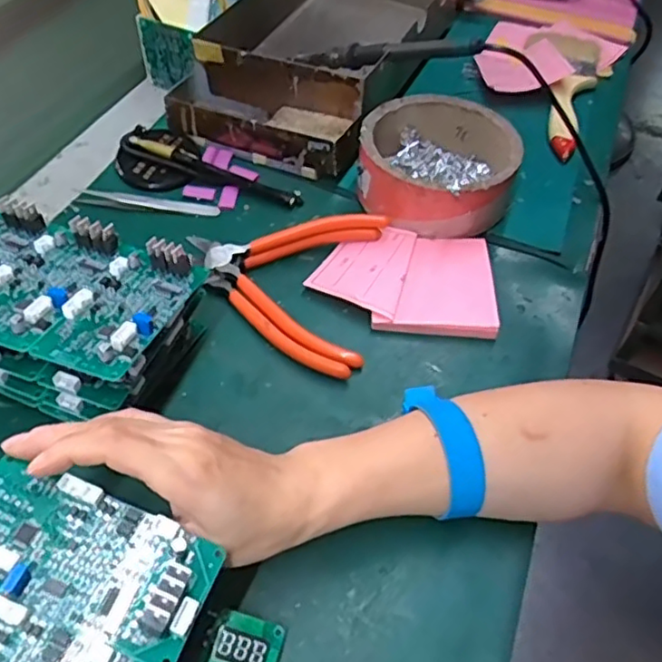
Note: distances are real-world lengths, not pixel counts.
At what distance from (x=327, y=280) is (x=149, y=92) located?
0.929ft

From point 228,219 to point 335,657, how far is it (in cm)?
31.8

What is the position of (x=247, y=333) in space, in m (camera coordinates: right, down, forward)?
(-0.057, 0.001, 0.422)

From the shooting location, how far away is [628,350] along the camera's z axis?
118.7 cm

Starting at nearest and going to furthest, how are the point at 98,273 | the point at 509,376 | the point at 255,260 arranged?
1. the point at 98,273
2. the point at 509,376
3. the point at 255,260

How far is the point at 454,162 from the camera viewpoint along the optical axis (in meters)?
0.515

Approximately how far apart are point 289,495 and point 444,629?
10.8 cm

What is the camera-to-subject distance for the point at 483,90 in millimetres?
586

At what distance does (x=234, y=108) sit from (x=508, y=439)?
0.380 m

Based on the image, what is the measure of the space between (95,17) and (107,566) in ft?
2.045

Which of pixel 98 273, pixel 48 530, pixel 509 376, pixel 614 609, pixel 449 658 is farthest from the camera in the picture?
pixel 614 609

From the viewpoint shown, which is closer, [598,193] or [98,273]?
[98,273]

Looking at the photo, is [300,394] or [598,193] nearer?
[300,394]

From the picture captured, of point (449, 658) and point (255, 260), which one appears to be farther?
point (255, 260)

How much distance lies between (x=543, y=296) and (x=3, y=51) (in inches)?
23.18

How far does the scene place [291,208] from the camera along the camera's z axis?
1.626ft

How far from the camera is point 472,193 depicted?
439 millimetres

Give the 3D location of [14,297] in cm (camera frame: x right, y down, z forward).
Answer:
(-17.2, -1.8, 34.1)

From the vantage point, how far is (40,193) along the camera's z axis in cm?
49.4

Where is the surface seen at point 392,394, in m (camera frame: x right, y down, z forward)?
(0.039, 0.040, 0.399)

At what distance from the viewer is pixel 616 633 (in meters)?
0.956

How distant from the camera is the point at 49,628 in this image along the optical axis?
246 mm

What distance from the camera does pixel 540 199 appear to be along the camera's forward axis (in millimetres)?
509
